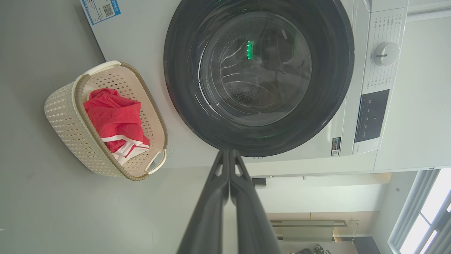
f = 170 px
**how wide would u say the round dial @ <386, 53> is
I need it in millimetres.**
Roughly 62 millimetres.

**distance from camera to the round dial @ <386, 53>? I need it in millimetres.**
Roughly 413 millimetres.

